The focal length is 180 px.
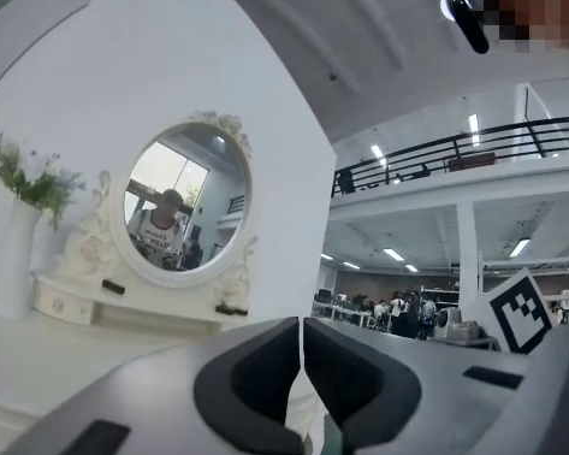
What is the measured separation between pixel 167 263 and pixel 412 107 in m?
5.06

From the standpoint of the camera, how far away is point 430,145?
7.861ft

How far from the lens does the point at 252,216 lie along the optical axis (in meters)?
0.77

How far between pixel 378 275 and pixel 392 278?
467 mm

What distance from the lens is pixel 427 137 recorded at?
3432 millimetres

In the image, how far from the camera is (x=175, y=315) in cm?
50.0

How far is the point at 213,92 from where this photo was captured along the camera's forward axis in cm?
66.7

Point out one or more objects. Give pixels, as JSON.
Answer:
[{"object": "ceiling lamps", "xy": [472, 125]}]

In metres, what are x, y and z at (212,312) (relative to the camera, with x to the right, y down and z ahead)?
(-0.265, 0.306, 0.609)

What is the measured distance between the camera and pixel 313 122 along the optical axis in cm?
119.4

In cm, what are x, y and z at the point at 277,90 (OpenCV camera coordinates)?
(-5.5, -81.3, 94.2)

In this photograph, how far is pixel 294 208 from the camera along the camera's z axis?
3.148 ft

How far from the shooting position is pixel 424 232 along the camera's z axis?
2784mm

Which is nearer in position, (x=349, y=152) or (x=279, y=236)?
(x=279, y=236)

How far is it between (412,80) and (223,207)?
474.5 centimetres

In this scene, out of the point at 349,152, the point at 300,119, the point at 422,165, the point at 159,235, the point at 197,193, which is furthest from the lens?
the point at 349,152

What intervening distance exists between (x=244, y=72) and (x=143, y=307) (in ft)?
3.66

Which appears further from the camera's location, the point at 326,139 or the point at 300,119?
the point at 326,139
